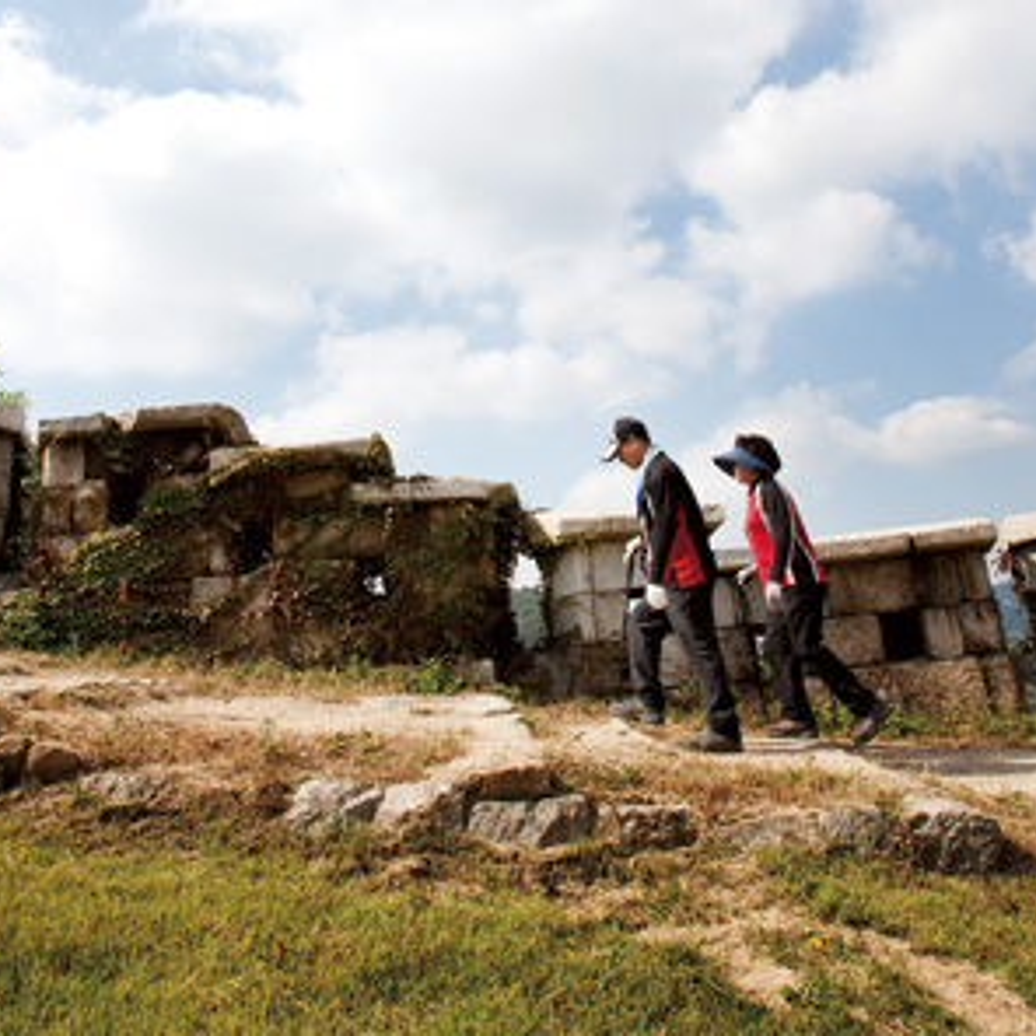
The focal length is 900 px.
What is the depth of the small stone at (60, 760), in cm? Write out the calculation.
Opposite edges: (22, 763), (89, 763)
True size ≈ 27.9 cm
Size in the image = 89 - 22 = 67 px
Depth = focal length · true size / size in the image = 900 · 27.9 / 67 = 374.8 cm
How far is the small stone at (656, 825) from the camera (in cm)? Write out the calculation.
Opposite edges: (613, 825), (700, 826)
True size ≈ 33.3 cm
Size in the image = √((700 - 613)² + (826 - 825)²) = 87 px
Depth = focal length · true size / size in the image = 900 · 33.3 / 87 = 344.5 cm
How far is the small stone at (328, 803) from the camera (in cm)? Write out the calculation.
Opposite edges: (290, 800), (378, 807)
True size ≈ 34.6 cm
Size in the image = √((378 - 290)² + (807 - 800)²) = 88 px
Depth = focal length · true size / size in the image = 900 · 34.6 / 88 = 353.9 cm
